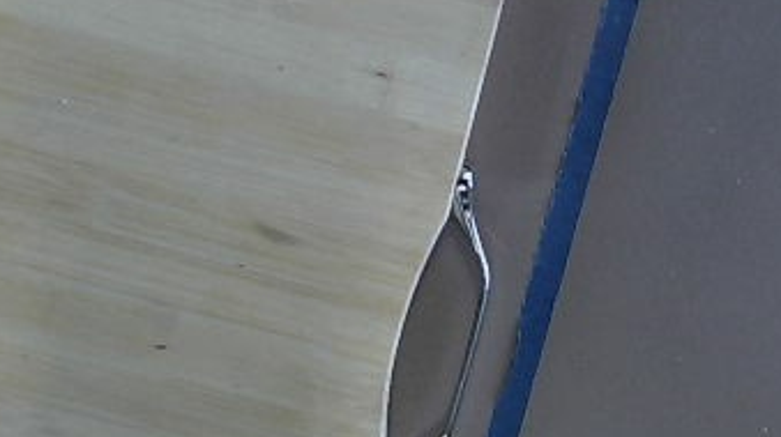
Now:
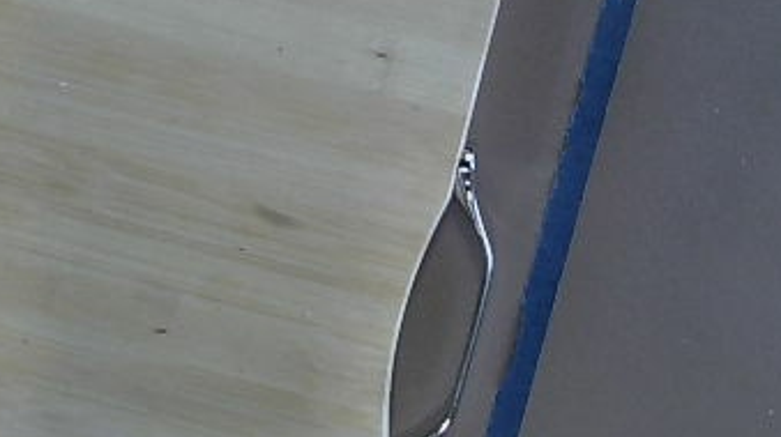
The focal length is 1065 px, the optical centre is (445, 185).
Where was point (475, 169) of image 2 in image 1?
[473, 187]
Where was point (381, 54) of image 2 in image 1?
[380, 73]
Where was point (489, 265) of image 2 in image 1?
[486, 283]
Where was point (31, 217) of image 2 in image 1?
[31, 233]
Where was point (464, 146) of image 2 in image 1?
[462, 164]
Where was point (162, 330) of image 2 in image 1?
[161, 346]
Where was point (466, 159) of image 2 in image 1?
[464, 178]
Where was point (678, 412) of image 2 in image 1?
[673, 429]
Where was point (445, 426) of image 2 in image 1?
out of view
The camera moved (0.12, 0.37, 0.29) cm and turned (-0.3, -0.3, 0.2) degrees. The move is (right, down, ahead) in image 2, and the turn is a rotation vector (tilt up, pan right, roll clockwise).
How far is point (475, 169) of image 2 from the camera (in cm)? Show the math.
Same point in image 1: (473, 187)
Lens distortion: small
Without the rotation = (473, 187) rotated by (0.3, 0.3, -0.2) degrees = (479, 181)
Disparity in y = 181 - 169 = 12 px
Pixels from centre = 181 - 185 = -4 px
Depth = (focal length * move down - pixels from centre * move ahead) / disparity = (1065 * 0.37 - (-4) * 0.29) / 12 = (394.05 - (-1.16)) / 12 = 395.21 / 12 = 32.9 cm
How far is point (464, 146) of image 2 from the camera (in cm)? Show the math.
Same point in image 1: (462, 164)
Lens distortion: small
Without the rotation = (462, 164) rotated by (0.3, 0.3, -0.2) degrees = (467, 158)
Disparity in y = 158 - 146 = 12 px
Pixels from centre = 158 - 185 = -27 px
Depth = (focal length * move down - pixels from centre * move ahead) / disparity = (1065 * 0.37 - (-27) * 0.29) / 12 = (394.05 - (-7.83)) / 12 = 401.88 / 12 = 33.5 cm
